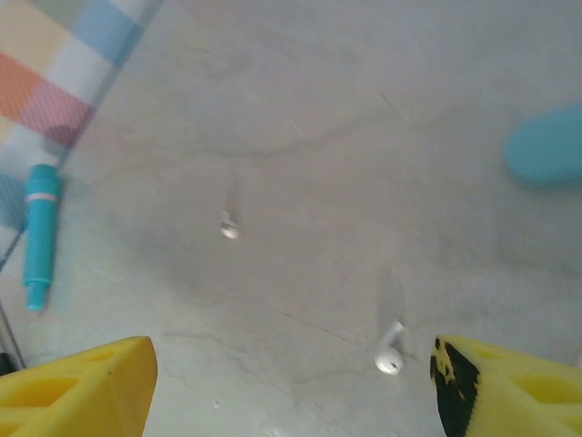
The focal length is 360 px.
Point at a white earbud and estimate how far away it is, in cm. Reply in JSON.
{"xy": [388, 359], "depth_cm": 21.8}
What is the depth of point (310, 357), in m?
0.26
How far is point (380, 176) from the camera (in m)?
0.28
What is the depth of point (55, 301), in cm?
46.9
